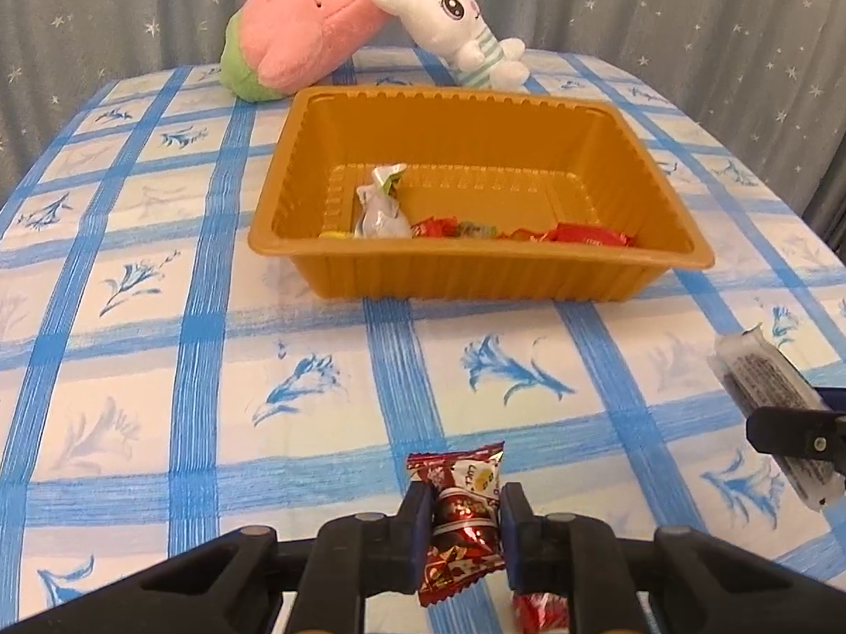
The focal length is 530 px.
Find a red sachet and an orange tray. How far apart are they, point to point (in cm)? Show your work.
Red sachet: pixel (578, 230), depth ≈ 35.1 cm
Orange tray: pixel (504, 160), depth ≈ 43.2 cm
Gap across the image ≈ 9.6 cm
Depth gap = 43.2 − 35.1 = 8.1 cm
Straight-line distance = √(gap across the image² + depth gap²) = √(9.6² + 8.1²) = 12.6 cm
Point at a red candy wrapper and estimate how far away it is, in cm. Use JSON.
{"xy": [465, 551], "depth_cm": 14.0}
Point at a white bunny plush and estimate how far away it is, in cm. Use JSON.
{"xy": [441, 17], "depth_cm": 45.0}
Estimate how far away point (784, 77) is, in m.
0.899
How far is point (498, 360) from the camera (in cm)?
30.6
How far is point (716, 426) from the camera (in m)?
0.293
